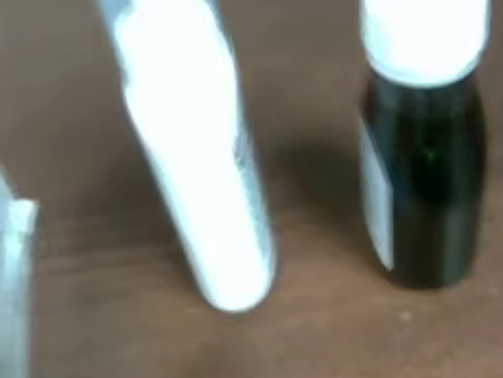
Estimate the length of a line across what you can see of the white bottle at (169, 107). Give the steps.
Physical span ≈ 3.0 cm
Opposite edges: (131, 118), (236, 88)
Span in pixels = √((236 - 131)² + (118 - 88)²) = 109 px
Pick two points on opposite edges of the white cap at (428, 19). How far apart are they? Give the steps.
Physical span ≈ 3.0 cm
Opposite edges: (364, 19), (486, 19)
Span in pixels = 486 - 364 = 122 px
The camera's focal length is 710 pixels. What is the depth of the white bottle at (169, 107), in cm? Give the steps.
Depth = focal length × physical span / span in pixels = 710 × 3.0 / 109 = 19.5 cm
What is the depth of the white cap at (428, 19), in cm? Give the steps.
Depth = focal length × physical span / span in pixels = 710 × 3.0 / 122 = 17.5 cm
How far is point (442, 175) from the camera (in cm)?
20.3
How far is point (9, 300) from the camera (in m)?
0.253
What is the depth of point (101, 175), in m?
0.322
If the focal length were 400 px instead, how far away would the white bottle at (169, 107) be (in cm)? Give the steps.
Depth = focal length × physical span / span in pixels = 400 × 3.0 / 109 = 11.0 cm
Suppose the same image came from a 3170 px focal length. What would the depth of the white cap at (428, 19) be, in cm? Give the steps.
Depth = focal length × physical span / span in pixels = 3170 × 3.0 / 122 = 78.0 cm
